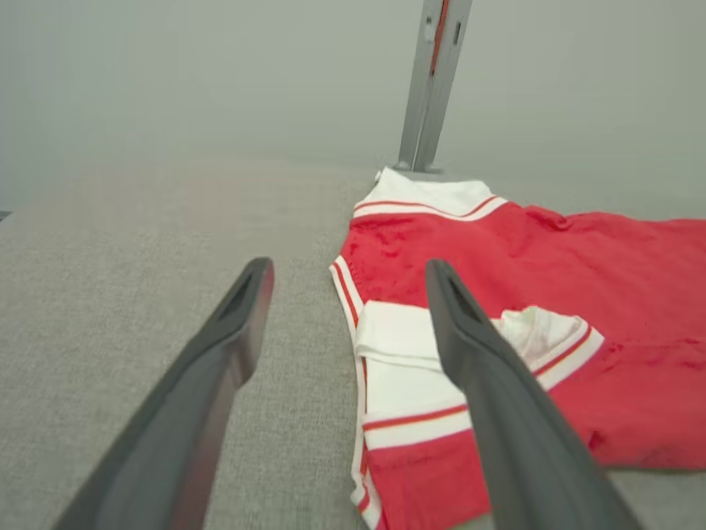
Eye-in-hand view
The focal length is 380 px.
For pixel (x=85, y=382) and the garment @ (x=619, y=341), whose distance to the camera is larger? the garment @ (x=619, y=341)
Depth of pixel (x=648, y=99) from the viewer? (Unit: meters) 0.723 m
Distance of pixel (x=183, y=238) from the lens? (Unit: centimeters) 31.6 cm
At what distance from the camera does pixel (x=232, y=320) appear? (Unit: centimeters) 8.3 cm
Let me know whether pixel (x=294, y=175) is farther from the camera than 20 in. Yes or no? no
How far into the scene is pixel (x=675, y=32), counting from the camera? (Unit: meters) 0.649 m
